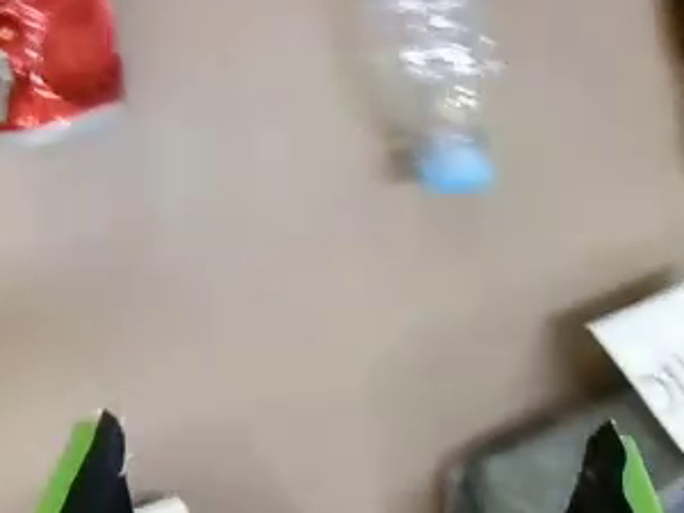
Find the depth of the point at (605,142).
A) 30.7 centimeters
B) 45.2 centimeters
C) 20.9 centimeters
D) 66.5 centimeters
B) 45.2 centimeters
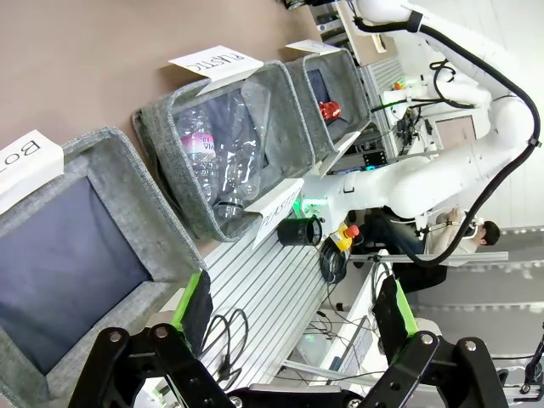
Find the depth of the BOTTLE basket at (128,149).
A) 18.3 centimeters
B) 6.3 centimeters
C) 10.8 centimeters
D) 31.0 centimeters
D) 31.0 centimeters
